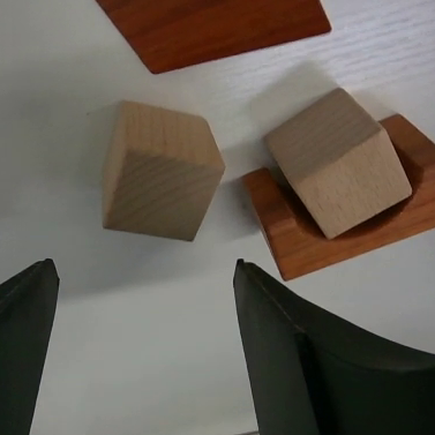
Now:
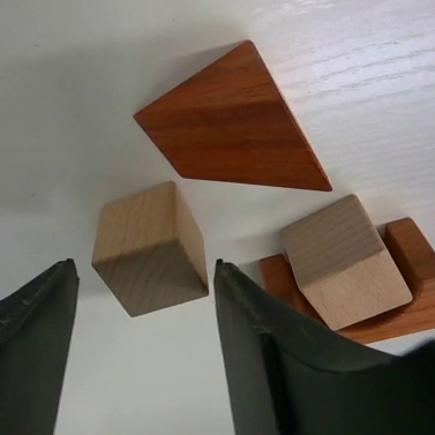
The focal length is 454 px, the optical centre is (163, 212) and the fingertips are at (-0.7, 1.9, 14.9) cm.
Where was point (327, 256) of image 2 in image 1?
[320, 148]
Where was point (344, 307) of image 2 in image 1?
[341, 207]
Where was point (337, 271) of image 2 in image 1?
[333, 160]
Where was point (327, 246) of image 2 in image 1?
[318, 139]
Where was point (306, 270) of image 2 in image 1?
[298, 166]
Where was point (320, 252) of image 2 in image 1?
[311, 145]
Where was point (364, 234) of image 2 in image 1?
[357, 120]
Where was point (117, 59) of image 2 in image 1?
out of view
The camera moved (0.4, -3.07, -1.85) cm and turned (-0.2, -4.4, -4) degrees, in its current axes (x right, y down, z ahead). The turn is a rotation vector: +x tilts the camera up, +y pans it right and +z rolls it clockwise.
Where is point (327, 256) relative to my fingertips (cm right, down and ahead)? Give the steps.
Match in image 1: (320, 148)
Lens distortion: small
Corrected for the turn = (320, 148) rotated by (0.2, 4.4, 4) degrees = (365, 157)
Disparity in y = 157 - 256 = -99 px
Pixels from centre = 157 - 212 = -55 px
Depth = (focal length * move down - pixels from centre * move ahead) / disparity = (454 * (-3.07) - (-55) * (-1.85)) / (-99) = (-1393.78 - 101.75) / (-99) = -1495.53 / (-99) = 15.1 cm
Right of the camera = (x - centre x) * depth / focal length = (327 - 163) * 15.1 / 454 = 5.5 cm
Down from the camera = (y - centre y) * depth / focal length = (256 - 212) * 15.1 / 454 = 1.5 cm
From the fingertips = (right, down, depth) - fingertips = (5.5, 1.5, 15.1) - (-0.7, 1.9, 14.9) = (6.2, -0.4, 0.2) cm
Would the fingertips close on that exact spot? no
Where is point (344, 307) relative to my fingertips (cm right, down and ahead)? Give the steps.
Match in image 1: (341, 207)
Lens distortion: small
Corrected for the turn = (341, 207) rotated by (0.2, 4.4, 4) degrees = (382, 219)
Disparity in y = 219 - 307 = -88 px
Pixels from centre = 219 - 212 = 7 px
Depth = (focal length * move down - pixels from centre * move ahead) / disparity = (454 * (-3.07) - 7 * (-1.85)) / (-88) = (-1393.78 - (-12.95)) / (-88) = -1380.83 / (-88) = 15.7 cm
Right of the camera = (x - centre x) * depth / focal length = (344 - 163) * 15.7 / 454 = 6.3 cm
Down from the camera = (y - centre y) * depth / focal length = (307 - 212) * 15.7 / 454 = 3.3 cm
From the fingertips = (right, down, depth) - fingertips = (6.3, 3.3, 15.7) - (-0.7, 1.9, 14.9) = (7.0, 1.4, 0.8) cm
Would the fingertips close on that exact spot? no
